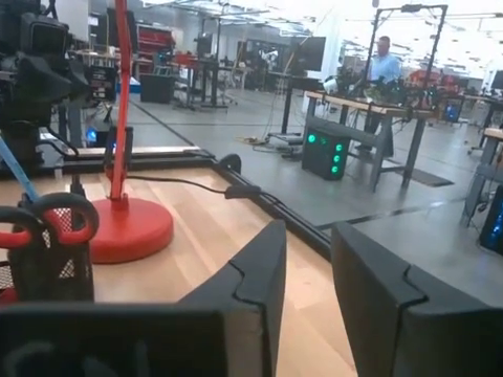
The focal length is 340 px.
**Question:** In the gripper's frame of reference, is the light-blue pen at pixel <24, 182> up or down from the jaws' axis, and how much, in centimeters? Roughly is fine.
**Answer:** In the tool frame, the vertical correction needed to align with the light-blue pen at pixel <24, 182> is 5 centimeters down.

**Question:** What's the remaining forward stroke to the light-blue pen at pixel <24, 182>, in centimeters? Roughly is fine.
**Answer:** Along the gripper's pointing direction, the light-blue pen at pixel <24, 182> lies ahead of the fingertips by 19 centimeters.

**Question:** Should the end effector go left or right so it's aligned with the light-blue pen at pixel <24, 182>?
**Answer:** Relative to the gripper, the light-blue pen at pixel <24, 182> is on the left.

